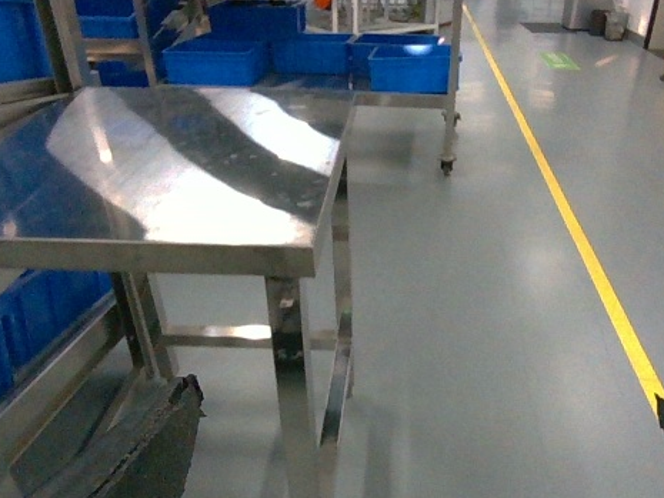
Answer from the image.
Tell me how far into the scene the spot at pixel 9,318 sits, measured from the camera. Measure in millimeters. Just the number. -> 1157
Tell me the distance from the camera to the spot at pixel 39,351. Measure in millimeters. Just the number. -> 1261
Determine the additional camera distance of the spot at pixel 613,356 over the spot at pixel 252,253. Measure in millimeters. Just the number. -> 1016
depth from camera for the spot at pixel 73,32
Measure in millimeters. Just the number. -> 1130
For this image, determine the depth of the spot at pixel 16,59. Measure in millimeters. Just the number. -> 1111
